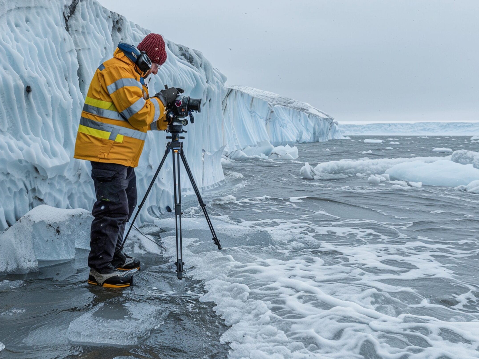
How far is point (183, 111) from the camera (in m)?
3.23
